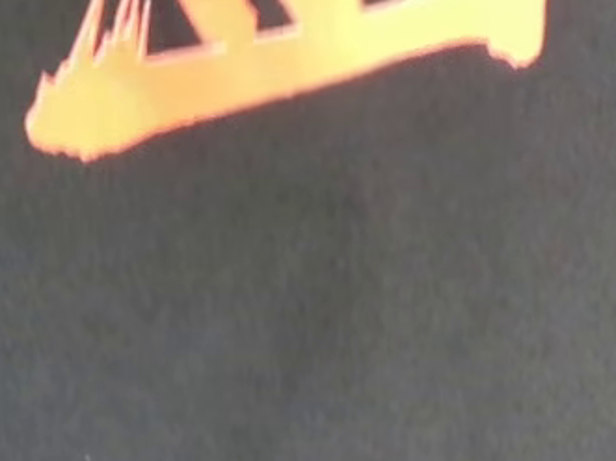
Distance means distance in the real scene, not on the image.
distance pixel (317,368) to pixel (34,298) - 1.8 inches
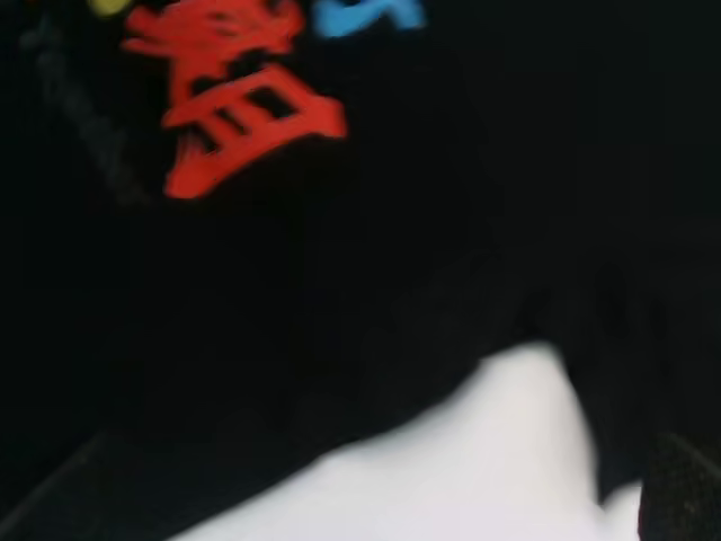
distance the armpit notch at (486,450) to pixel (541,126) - 5.4 inches
